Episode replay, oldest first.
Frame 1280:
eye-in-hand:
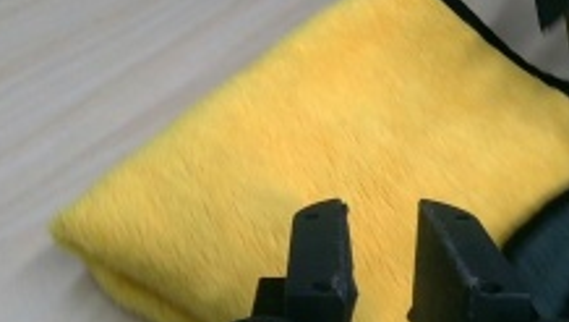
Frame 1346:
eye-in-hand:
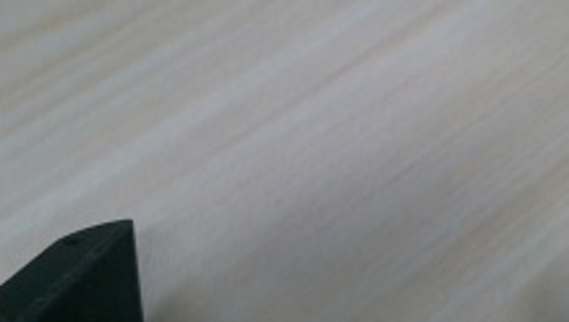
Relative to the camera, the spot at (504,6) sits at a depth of 14.0 centimeters.
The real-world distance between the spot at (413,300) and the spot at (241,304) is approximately 3.3 centimeters.
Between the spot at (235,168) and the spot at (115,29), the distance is 4.8 centimeters.
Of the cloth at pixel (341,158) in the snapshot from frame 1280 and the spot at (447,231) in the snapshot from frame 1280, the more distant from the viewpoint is the cloth at pixel (341,158) in the snapshot from frame 1280.
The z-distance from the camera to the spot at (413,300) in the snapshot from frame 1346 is 10.4 centimeters.
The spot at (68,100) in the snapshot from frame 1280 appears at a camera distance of 22.3 centimeters.
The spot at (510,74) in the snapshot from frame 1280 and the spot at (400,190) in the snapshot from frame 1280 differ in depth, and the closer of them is the spot at (400,190) in the snapshot from frame 1280.
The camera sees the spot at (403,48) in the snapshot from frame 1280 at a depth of 24.5 centimeters.
